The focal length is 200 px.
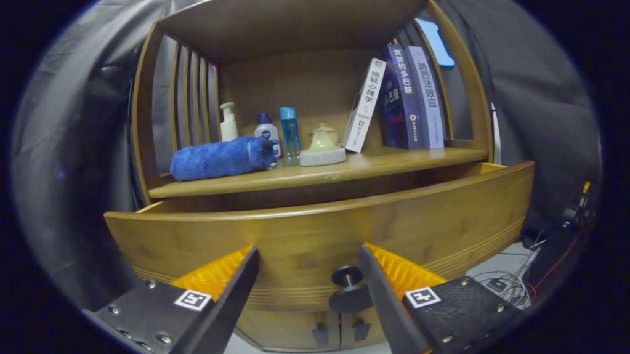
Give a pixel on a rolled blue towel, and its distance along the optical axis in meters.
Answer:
(220, 157), 0.268 meters

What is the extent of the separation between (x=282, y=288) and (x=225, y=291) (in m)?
0.09

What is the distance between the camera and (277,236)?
0.473 feet

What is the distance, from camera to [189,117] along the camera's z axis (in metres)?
0.35

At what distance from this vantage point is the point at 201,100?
15.96 inches

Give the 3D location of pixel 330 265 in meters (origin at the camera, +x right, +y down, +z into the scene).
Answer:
(0.013, 0.083, 0.149)

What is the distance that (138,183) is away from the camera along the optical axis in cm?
46.8

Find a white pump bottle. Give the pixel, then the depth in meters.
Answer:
(228, 122), 0.450 meters

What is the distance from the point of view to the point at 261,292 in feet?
0.50

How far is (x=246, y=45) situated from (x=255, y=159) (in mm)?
392

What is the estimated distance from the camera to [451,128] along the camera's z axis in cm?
31.7

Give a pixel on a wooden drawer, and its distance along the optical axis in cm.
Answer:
[319, 233], 14.5 cm

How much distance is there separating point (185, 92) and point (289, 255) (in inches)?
16.17

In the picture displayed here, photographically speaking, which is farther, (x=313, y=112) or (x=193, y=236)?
(x=313, y=112)

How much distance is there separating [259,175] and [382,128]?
0.40 metres

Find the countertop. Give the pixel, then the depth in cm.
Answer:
(380, 164), 24.3 cm

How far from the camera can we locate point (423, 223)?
0.484 feet

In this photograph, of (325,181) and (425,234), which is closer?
(425,234)

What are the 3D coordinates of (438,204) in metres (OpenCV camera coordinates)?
(0.104, 0.027, 0.146)

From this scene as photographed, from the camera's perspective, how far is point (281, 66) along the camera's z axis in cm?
50.1

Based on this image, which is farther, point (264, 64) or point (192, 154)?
point (264, 64)
